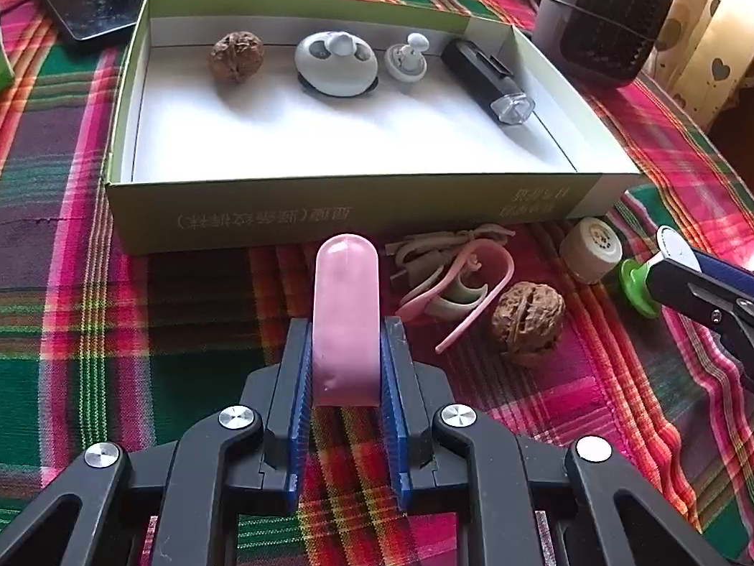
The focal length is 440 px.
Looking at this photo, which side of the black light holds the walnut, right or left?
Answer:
left
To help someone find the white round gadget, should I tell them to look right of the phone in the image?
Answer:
yes
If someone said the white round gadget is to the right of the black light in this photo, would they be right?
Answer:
no
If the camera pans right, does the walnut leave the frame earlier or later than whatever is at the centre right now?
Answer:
earlier
